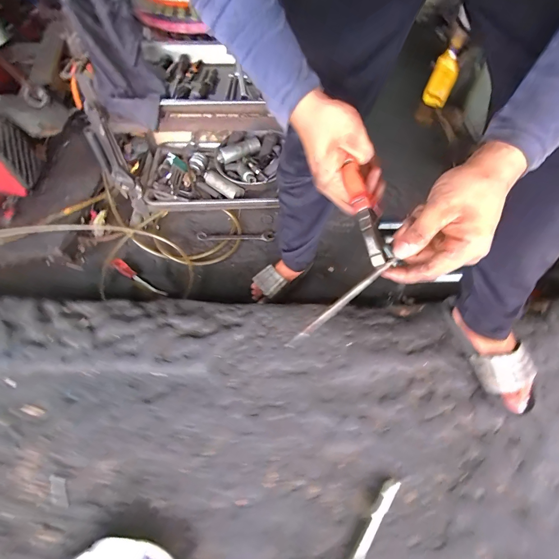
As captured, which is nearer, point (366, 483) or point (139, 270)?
point (366, 483)

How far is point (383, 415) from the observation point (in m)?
0.62

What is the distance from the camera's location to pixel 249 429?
59.6 centimetres

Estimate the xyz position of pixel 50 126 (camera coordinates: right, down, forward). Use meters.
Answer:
(-0.770, -0.514, 1.000)

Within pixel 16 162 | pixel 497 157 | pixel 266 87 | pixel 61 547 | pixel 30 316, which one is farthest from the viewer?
pixel 16 162

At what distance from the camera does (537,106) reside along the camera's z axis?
0.26m

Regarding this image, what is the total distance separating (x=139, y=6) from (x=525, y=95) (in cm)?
147.6

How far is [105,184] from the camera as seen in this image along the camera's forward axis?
3.451 feet

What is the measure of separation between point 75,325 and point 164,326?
7.66 inches

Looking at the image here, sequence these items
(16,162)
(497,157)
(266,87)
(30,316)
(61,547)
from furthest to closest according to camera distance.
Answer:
(16,162)
(30,316)
(61,547)
(266,87)
(497,157)

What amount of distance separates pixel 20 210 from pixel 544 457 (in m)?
1.57

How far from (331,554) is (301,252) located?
65.4 centimetres

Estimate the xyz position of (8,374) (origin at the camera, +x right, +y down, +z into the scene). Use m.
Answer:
(-0.572, 0.200, 0.627)

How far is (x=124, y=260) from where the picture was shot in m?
0.99

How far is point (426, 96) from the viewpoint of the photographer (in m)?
1.57

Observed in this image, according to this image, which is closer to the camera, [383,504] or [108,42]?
[383,504]

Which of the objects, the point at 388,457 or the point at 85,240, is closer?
the point at 388,457

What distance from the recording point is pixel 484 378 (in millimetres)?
624

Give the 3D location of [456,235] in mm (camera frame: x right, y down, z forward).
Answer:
(157, -39, 263)

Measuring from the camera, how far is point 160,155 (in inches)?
41.83

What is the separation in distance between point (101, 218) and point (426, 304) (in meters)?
1.10

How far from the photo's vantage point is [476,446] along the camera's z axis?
0.60m

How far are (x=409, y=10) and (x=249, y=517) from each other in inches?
33.34
